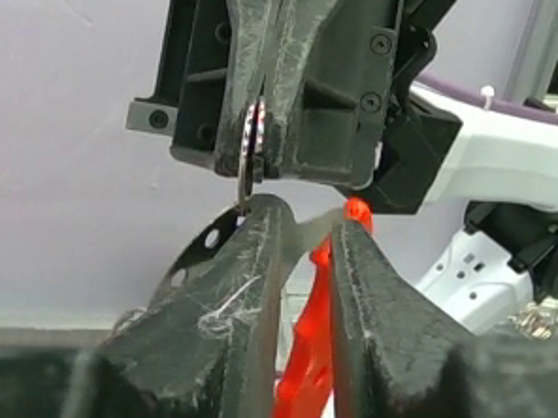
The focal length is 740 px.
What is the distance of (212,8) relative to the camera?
0.702 feet

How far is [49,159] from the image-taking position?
2.391 feet

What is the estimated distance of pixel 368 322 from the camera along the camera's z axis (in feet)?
0.300

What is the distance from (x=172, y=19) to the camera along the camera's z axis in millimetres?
232

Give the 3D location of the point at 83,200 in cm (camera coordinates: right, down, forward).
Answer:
(-19.7, -1.0, 76.1)

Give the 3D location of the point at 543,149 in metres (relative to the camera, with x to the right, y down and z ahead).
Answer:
(0.164, -0.037, 0.449)

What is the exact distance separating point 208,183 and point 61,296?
0.213m

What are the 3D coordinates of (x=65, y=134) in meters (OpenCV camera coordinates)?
(-0.205, -0.072, 0.716)

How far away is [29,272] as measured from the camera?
804 mm

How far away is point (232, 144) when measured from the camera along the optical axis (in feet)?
0.477

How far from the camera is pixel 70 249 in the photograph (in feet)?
2.606

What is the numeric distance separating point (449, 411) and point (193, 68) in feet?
0.608

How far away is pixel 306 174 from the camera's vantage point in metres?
0.205

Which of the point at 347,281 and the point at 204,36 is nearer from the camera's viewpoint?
the point at 347,281

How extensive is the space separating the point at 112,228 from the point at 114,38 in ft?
0.698

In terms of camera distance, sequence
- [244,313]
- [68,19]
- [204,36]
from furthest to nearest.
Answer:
[68,19] > [204,36] > [244,313]

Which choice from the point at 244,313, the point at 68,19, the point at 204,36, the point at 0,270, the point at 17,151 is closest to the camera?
the point at 244,313

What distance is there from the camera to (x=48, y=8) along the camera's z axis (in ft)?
2.107

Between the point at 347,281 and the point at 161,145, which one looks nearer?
the point at 347,281

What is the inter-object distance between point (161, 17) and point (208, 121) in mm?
476

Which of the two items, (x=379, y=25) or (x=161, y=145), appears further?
(x=161, y=145)

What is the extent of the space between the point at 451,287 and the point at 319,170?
1.141ft

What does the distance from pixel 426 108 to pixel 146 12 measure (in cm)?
37.4
